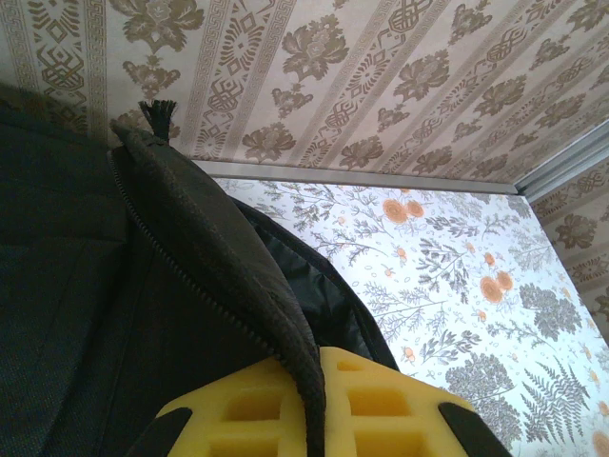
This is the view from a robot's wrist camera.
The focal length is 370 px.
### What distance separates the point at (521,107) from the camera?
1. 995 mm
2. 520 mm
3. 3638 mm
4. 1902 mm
2.

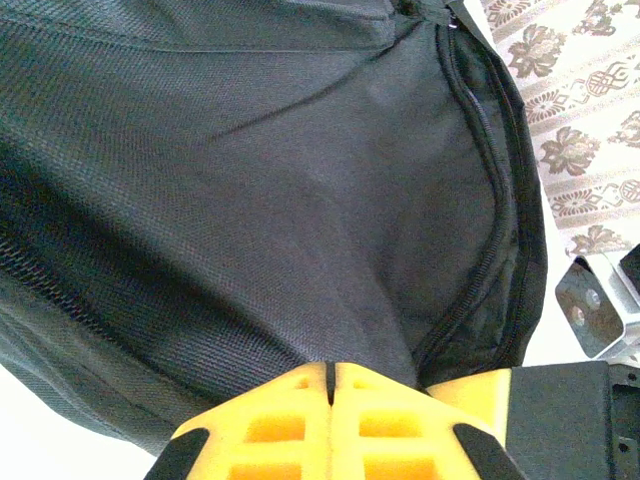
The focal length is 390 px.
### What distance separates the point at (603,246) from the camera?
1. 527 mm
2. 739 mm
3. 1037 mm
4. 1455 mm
1.

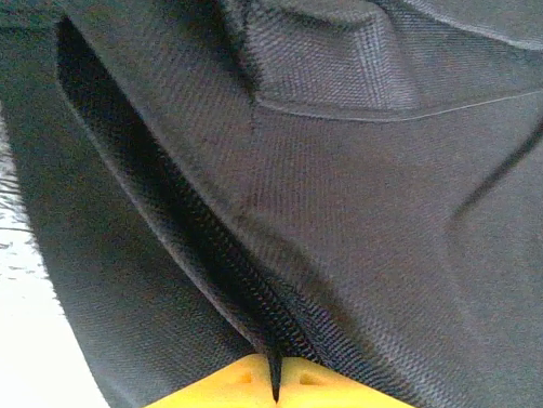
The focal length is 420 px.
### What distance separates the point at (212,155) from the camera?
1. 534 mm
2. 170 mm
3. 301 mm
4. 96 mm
4.

